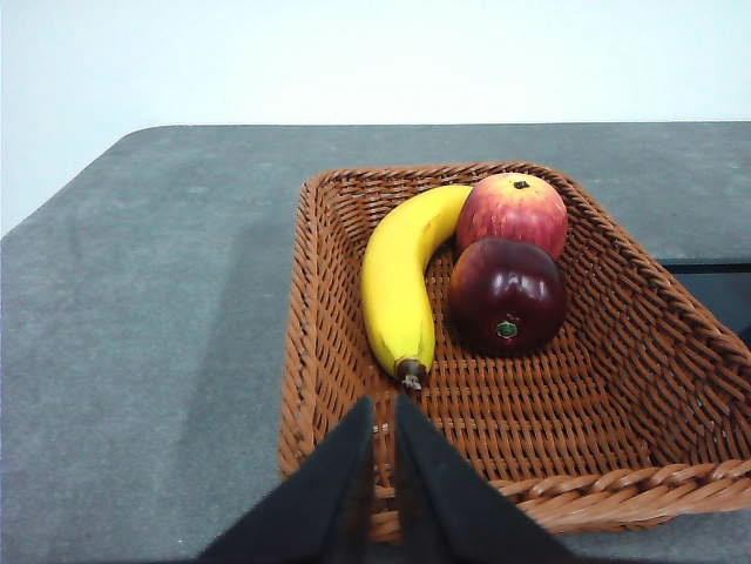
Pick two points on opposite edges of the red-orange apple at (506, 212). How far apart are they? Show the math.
Actual span ≈ 6.6 cm
Opposite edges: (462, 207), (567, 219)
Span in the image = √((567 − 462)² + (219 − 207)²) = 106 px
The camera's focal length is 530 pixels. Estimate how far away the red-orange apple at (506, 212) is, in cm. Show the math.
Depth = focal length × actual span / span in the image = 530 × 6.6 / 106 = 33.0 cm
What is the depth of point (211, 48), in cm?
65.2
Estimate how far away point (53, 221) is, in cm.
46.9
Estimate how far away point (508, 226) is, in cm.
32.0
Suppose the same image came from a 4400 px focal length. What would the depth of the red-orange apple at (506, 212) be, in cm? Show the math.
Depth = focal length × actual span / span in the image = 4400 × 6.6 / 106 = 274.0 cm
